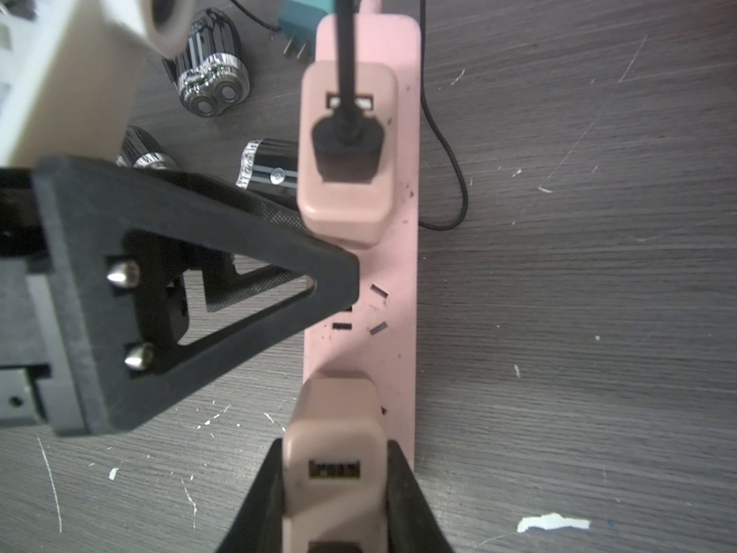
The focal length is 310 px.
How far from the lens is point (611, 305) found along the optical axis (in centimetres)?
17.1

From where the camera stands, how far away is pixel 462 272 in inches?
7.55

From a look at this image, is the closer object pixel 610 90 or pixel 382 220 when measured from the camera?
pixel 382 220

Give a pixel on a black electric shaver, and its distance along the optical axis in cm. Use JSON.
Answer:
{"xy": [265, 167], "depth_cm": 19.4}

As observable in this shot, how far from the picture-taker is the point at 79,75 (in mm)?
78

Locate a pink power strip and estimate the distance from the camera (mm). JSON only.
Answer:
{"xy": [380, 336], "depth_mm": 109}

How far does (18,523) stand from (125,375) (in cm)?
36.6

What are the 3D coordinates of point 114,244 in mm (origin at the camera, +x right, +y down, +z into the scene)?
(-57, -7, 66)

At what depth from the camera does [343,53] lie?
0.060 m

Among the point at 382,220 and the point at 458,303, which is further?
the point at 458,303

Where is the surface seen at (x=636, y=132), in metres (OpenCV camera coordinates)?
(0.145, -0.073, 0.179)

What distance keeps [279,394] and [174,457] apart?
0.333ft

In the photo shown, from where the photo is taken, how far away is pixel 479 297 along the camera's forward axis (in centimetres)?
18.8

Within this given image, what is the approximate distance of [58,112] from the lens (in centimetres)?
7.6

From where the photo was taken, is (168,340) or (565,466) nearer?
(168,340)

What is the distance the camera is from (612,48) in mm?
187

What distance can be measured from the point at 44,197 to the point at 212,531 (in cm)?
24.0

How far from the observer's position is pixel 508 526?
16.8 centimetres

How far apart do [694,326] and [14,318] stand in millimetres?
258
